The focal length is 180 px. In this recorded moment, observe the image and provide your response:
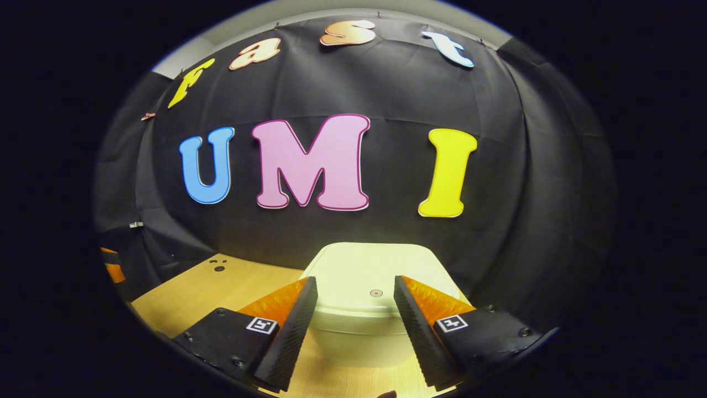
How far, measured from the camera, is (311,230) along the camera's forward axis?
0.534m

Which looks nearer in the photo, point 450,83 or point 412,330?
point 412,330

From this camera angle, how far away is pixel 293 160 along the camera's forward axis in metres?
0.445

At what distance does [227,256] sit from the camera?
66.4 centimetres

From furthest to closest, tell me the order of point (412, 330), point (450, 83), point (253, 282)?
point (253, 282)
point (450, 83)
point (412, 330)

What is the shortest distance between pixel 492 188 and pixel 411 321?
569 millimetres

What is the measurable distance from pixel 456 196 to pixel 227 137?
73.4 centimetres

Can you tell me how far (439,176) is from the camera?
17.52 inches

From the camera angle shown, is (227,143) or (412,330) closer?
(412,330)

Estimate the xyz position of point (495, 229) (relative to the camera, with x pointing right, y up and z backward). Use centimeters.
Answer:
(52.3, -10.4, -49.6)

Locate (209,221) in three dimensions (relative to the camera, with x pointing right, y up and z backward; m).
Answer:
(-0.585, -0.075, -0.537)

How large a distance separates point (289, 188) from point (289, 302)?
42.2cm

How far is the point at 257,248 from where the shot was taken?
0.602 meters

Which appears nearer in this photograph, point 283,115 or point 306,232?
point 283,115

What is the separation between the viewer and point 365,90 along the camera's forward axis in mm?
383

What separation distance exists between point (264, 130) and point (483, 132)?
643mm

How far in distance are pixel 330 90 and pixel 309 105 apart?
0.075m

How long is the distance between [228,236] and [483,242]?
99.4 cm

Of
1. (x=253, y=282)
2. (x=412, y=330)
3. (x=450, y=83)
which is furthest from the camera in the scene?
(x=253, y=282)

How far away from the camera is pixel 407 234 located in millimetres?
523

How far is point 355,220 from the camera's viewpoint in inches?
20.06

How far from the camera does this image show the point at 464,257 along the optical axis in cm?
55.1

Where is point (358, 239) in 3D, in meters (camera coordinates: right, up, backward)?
(0.014, -0.118, -0.536)
